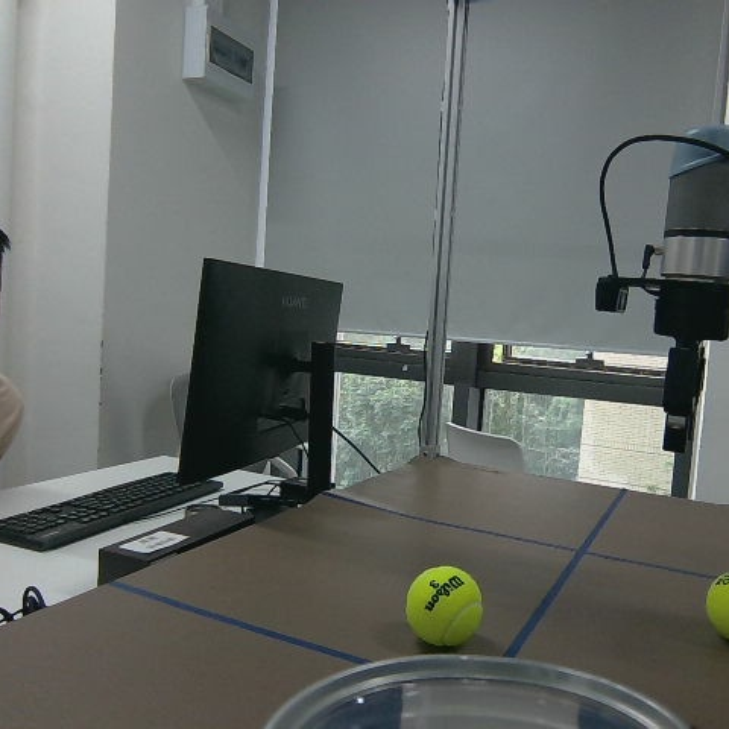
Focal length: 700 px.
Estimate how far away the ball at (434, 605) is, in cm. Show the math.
Real span ≈ 6.7 cm
Endpoints: (406, 605), (482, 605)
Span in the image = 482 − 406 = 76 px
Depth = focal length × real span / span in the image = 700 × 6.7 / 76 = 61.7 cm
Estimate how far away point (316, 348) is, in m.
1.177
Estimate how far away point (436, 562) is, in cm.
83.6
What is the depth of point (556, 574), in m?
0.826
